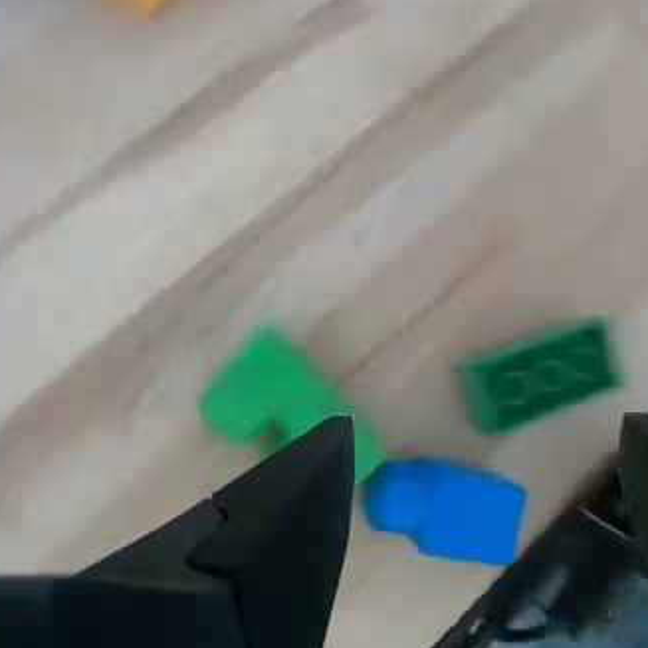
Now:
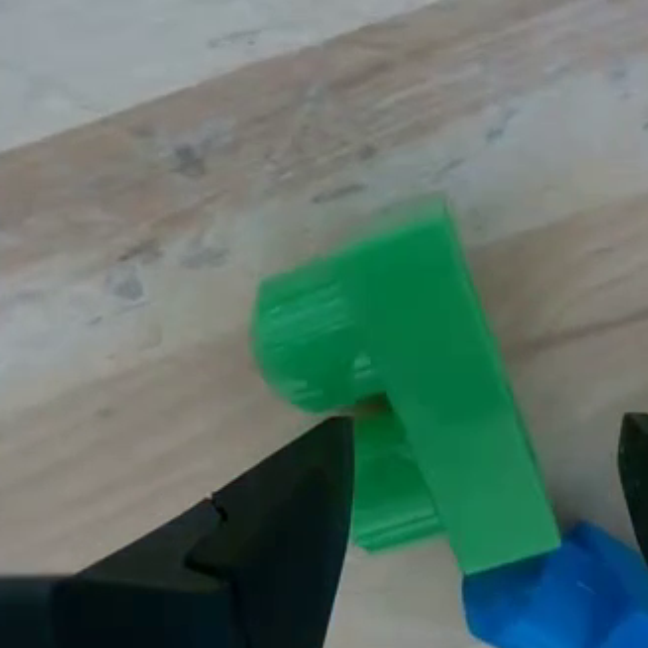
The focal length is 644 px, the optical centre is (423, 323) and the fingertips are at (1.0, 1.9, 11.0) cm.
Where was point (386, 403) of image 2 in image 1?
[281, 427]
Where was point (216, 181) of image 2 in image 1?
[160, 354]
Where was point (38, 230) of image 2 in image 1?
[74, 416]
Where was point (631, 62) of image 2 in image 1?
[334, 224]
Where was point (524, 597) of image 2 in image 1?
[383, 494]
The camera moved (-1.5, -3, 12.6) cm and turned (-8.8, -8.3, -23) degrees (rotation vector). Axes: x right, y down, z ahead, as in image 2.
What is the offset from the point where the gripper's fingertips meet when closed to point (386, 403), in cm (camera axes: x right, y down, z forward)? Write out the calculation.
Match in image 1: (281, 427)
Lens distortion: small
With the camera's turn undone = (281, 427) rotated by (8.8, 8.3, 23) degrees = (366, 285)
Shift in y = 285 - 403 = -118 px
Pixels from centre = 285 - 323 = -38 px
Depth = (focal length · move down - pixels from centre · move ahead) / shift = (644 · (-3) - (-38) · 12.6) / (-118) = (-1932 - (-478.8)) / (-118) = -1453.2 / (-118) = 12.3 cm
Right of the camera = (x - centre x) · depth / focal length = (386 - 423) · 12.3 / 644 = -0.7 cm
Down from the camera = (y - centre y) · depth / focal length = (403 - 323) · 12.3 / 644 = 1.5 cm
From the fingertips = (right, down, depth) - fingertips = (-0.7, 1.5, 12.3) - (1.0, 1.9, 11.0) = (-1.7, -0.4, 1.3) cm
Would the fingertips close on that exact spot? maybe
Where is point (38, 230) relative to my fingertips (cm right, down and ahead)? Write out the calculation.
Match in image 1: (74, 416)
Lens distortion: small
With the camera's turn undone = (74, 416) rotated by (8.8, 8.3, 23) degrees = (194, 199)
Shift in x = 194 - 38 = 156 px
Pixels from centre = 194 - 423 = -229 px
Depth = (focal length · move right - pixels from centre · move ahead) / shift = (644 · (-1.5) - (-229) · 12.6) / 156 = (-966 - (-2885.4)) / 156 = 1919.4 / 156 = 12.3 cm
Right of the camera = (x - centre x) · depth / focal length = (38 - 423) · 12.3 / 644 = -7.4 cm
Down from the camera = (y - centre y) · depth / focal length = (230 - 323) · 12.3 / 644 = -1.8 cm
From the fingertips = (right, down, depth) - fingertips = (-7.4, -1.8, 12.3) - (1.0, 1.9, 11.0) = (-8.4, -3.7, 1.3) cm
Would the fingertips close on that exact spot? no
